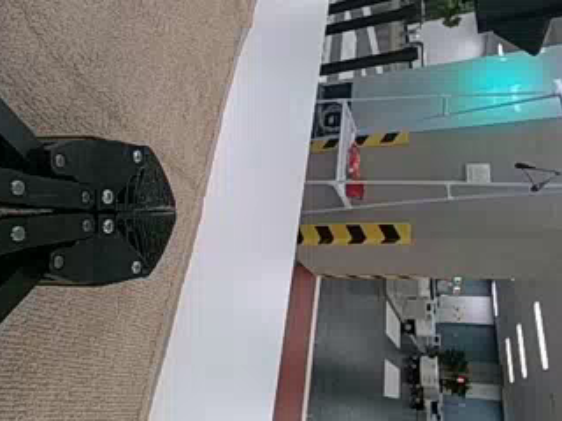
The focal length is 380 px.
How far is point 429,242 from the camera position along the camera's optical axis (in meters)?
2.073

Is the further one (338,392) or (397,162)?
(338,392)

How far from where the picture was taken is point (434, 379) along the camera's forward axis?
31.896 ft

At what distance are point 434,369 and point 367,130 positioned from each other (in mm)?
9298

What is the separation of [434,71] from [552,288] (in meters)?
5.843

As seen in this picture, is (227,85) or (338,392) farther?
(338,392)

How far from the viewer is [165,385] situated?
254 mm

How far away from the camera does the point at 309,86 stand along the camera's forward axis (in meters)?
0.533

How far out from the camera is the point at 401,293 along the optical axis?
6699 millimetres

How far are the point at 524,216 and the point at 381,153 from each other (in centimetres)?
85.6

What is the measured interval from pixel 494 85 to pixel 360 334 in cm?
325.0

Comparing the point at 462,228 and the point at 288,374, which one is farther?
the point at 288,374

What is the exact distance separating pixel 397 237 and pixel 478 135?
753 millimetres

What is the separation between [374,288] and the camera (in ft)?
18.085

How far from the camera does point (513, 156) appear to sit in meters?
1.975

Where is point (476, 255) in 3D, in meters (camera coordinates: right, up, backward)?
(1.134, -0.259, -2.138)

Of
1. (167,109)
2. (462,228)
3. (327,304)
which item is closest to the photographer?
(167,109)

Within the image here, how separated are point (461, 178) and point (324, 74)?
3.129 feet

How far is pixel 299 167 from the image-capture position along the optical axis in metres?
0.486

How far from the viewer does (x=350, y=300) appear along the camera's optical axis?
414.1 centimetres

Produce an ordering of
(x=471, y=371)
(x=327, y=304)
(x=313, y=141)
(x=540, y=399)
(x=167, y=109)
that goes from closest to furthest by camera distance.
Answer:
(x=167, y=109) < (x=313, y=141) < (x=327, y=304) < (x=540, y=399) < (x=471, y=371)

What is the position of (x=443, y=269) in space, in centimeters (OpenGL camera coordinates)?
(105.4, -38.1, -240.9)

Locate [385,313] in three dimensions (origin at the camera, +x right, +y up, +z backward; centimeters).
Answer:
(176.6, -173.1, -633.1)
